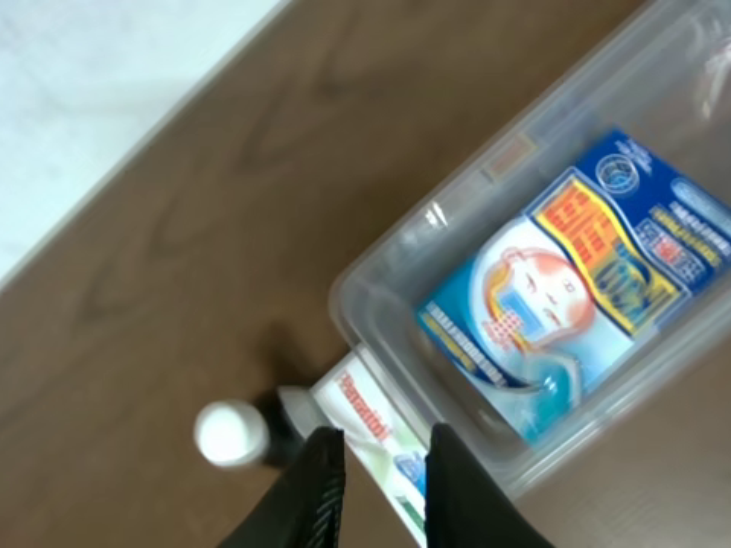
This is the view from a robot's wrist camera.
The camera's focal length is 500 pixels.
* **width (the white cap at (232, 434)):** 3.8 centimeters
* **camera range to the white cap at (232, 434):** 24.7 centimeters
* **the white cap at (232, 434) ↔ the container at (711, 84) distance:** 35.9 centimeters
